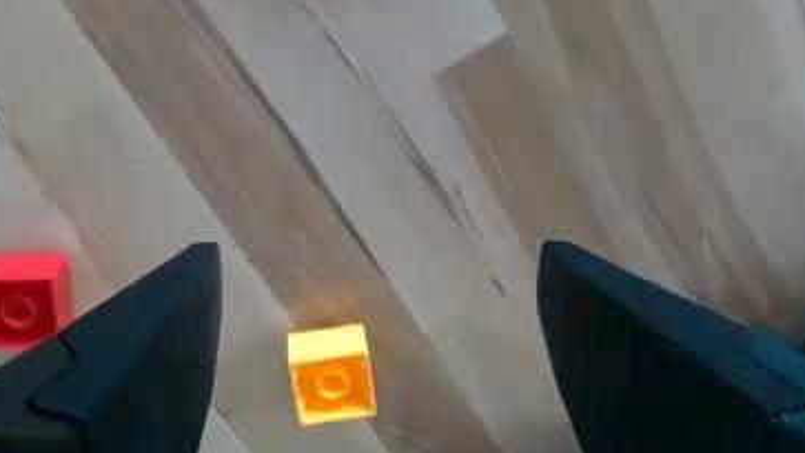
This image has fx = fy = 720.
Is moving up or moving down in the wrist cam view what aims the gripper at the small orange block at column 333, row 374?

Down

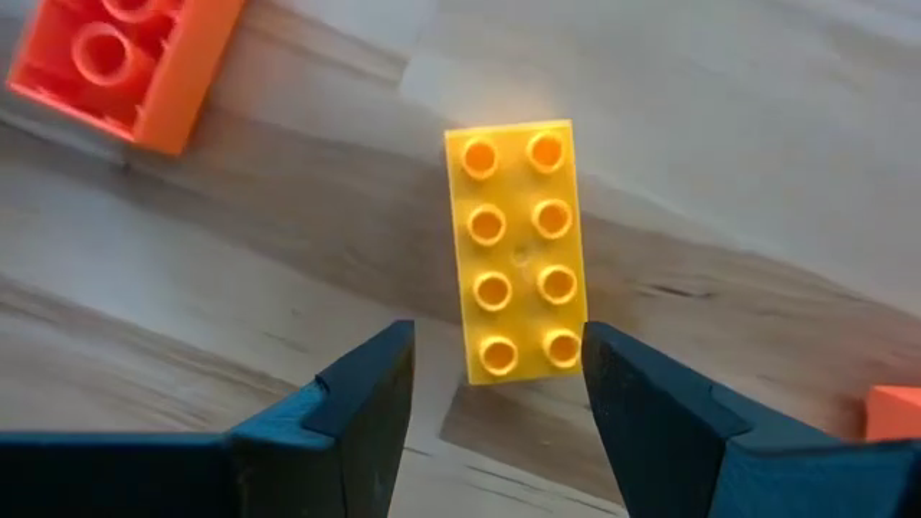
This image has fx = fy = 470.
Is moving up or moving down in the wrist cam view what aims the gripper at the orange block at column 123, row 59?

Up

